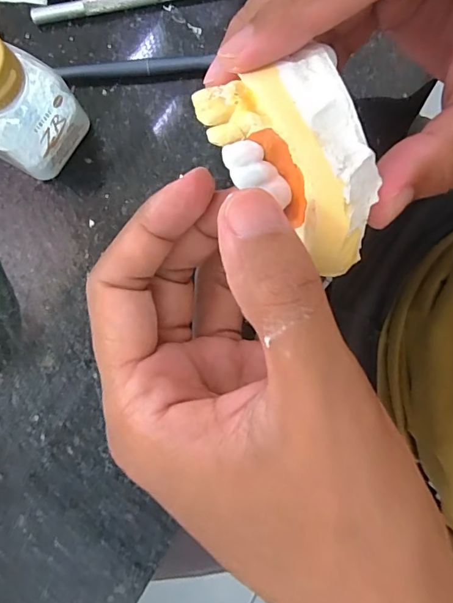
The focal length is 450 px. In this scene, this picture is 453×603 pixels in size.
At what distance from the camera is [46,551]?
21.6 cm

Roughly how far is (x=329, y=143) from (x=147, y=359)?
7.7 cm

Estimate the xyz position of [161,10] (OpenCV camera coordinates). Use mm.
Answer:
(-36, -164, 218)

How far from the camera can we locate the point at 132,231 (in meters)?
0.13

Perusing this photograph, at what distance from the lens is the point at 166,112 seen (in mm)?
216

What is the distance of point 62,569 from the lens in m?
0.21

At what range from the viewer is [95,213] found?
0.712 feet

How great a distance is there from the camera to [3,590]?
0.704 feet

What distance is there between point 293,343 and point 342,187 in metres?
0.04

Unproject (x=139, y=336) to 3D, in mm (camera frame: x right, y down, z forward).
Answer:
(-25, 7, 131)

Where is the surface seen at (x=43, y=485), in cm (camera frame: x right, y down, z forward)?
(-7.9, 7.3, 21.7)

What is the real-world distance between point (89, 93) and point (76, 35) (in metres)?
0.04

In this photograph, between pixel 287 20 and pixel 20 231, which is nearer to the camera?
pixel 287 20

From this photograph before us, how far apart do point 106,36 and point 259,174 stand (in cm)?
16.8

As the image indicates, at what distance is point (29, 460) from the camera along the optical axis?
216mm

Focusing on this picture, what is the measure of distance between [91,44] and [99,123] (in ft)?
0.15

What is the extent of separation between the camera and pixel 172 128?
0.22m

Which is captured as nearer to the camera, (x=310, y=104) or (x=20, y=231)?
(x=310, y=104)

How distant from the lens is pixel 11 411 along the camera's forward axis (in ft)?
0.71

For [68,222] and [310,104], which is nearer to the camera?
[310,104]
